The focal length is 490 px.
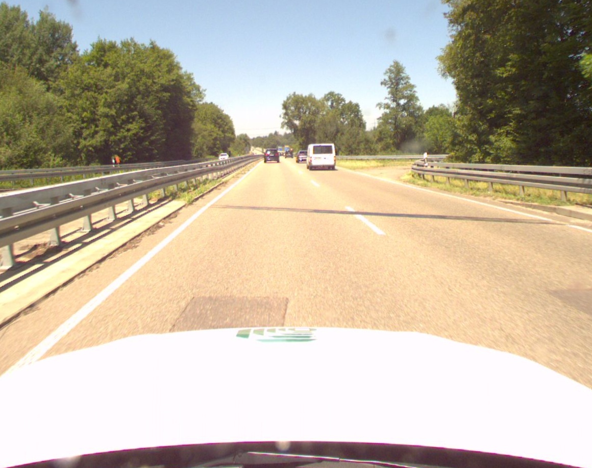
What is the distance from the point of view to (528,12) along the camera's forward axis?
16.4 m

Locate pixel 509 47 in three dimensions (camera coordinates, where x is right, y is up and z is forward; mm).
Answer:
(8207, 7128, 18652)

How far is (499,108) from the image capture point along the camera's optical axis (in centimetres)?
1892

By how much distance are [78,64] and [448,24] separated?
156 ft

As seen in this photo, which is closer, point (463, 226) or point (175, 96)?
point (463, 226)

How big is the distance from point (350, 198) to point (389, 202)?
1589 millimetres

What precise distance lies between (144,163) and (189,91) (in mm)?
22239

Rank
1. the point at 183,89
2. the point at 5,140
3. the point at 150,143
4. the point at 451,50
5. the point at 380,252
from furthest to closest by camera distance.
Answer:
the point at 183,89 > the point at 150,143 > the point at 5,140 > the point at 451,50 > the point at 380,252

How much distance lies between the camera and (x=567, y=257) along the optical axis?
6.99 m

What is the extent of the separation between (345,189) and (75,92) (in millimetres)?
46189

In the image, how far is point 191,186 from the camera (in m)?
19.4

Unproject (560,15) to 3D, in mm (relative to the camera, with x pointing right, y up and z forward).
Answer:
(8524, 6969, 15505)

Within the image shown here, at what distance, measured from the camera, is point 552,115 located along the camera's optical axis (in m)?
16.7

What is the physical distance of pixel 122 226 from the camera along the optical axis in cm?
953

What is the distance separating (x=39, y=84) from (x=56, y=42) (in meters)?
11.5

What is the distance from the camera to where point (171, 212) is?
11.5 meters

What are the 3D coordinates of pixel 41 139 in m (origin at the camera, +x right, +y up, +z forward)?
(-19.41, 7.00, 35.94)

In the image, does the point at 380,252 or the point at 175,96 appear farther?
the point at 175,96

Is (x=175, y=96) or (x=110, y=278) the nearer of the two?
(x=110, y=278)

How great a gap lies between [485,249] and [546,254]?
30.5 inches

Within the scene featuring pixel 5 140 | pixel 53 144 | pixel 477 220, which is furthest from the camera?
pixel 53 144

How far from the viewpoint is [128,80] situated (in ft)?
180

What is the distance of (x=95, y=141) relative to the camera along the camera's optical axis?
52.9 metres
